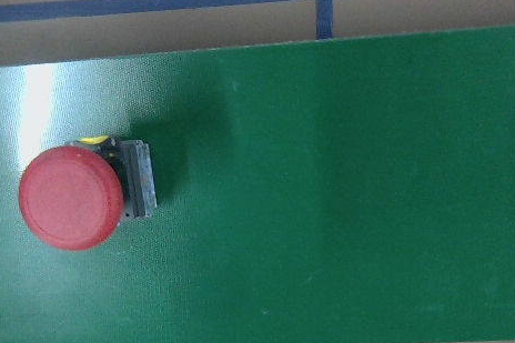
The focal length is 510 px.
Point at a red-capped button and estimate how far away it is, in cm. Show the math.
Location: (71, 201)
Edge pixels: (19, 198), (122, 198)
Apparent size = 122 − 19 = 103 px
Real size ≈ 3.9 cm
Distance from the camera = focal length × real size ÷ apparent size = 510 × 3.9 ÷ 103 = 19.3 cm
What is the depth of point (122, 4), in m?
0.312
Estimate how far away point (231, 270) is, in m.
0.261
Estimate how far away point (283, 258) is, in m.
0.258
